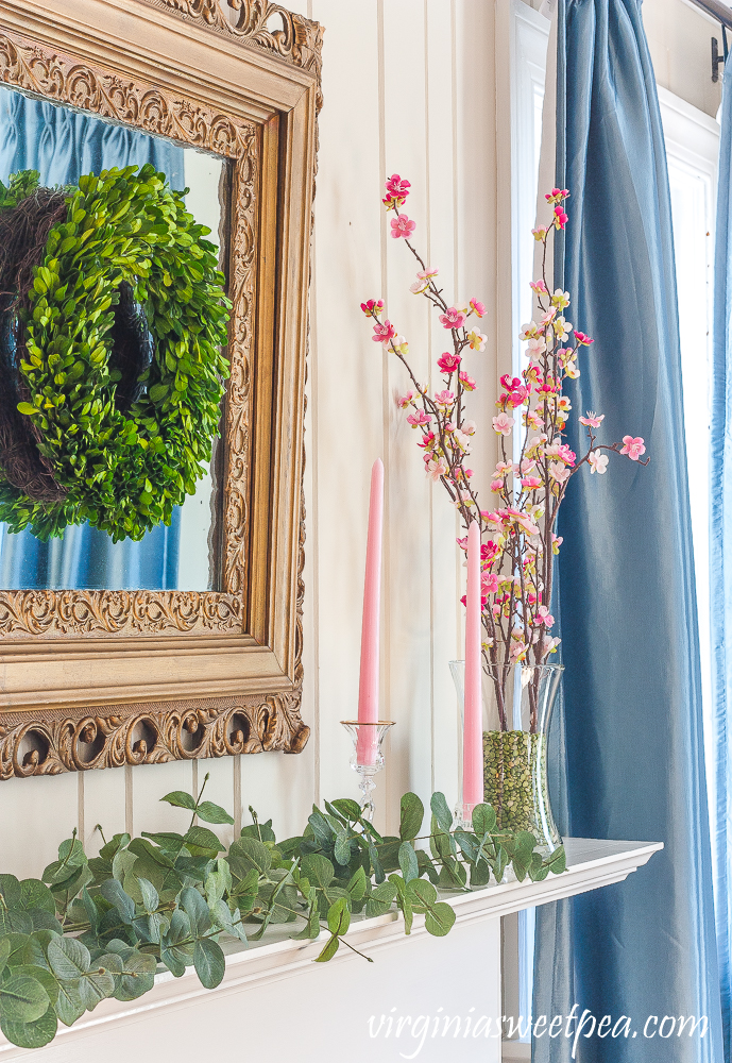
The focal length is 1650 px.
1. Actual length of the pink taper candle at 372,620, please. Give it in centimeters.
25
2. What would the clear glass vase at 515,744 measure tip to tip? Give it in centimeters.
17
